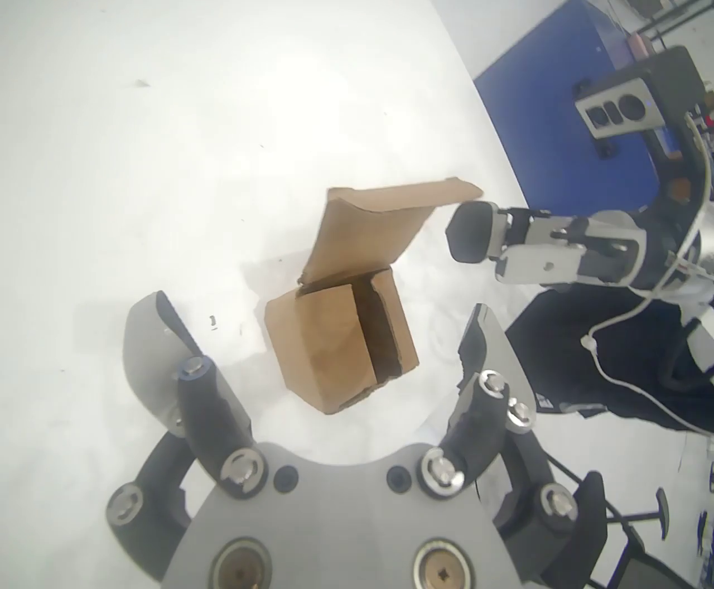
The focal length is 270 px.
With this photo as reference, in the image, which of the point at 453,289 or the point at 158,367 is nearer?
the point at 158,367

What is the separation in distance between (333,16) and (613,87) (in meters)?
0.331

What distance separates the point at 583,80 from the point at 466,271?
0.412 m

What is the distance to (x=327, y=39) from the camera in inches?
11.92

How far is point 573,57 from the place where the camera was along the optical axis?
40.3 centimetres

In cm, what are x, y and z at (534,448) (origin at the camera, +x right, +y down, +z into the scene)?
(5.5, 4.6, 7.5)

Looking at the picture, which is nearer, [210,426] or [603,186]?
[210,426]

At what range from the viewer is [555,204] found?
1.718ft

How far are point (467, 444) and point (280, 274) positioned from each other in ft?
0.688

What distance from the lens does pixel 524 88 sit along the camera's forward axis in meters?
0.477

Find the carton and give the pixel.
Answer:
(339, 344)

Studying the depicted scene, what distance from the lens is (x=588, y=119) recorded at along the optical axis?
0.174m

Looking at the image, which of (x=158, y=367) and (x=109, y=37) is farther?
(x=109, y=37)

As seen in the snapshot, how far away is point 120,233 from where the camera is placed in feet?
0.638

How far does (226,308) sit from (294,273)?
0.223 feet

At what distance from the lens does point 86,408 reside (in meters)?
0.172

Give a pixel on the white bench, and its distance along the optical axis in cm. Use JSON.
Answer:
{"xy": [111, 140], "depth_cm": 19.7}

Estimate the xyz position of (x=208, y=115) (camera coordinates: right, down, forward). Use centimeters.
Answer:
(-12.5, -16.2, 23.3)

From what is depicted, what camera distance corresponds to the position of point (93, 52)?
0.194 meters
